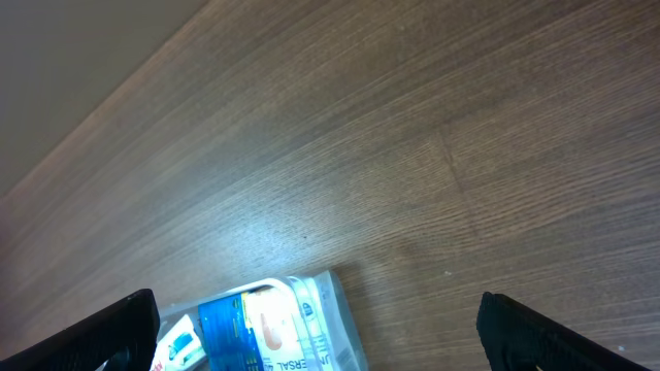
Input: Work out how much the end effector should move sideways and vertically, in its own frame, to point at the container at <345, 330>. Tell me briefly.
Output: It's 1.6 cm to the right and 17.8 cm down.
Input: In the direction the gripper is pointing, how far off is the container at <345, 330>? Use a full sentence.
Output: Measured along the approach axis, the fingertips are short of the container at <345, 330> by 15.1 cm.
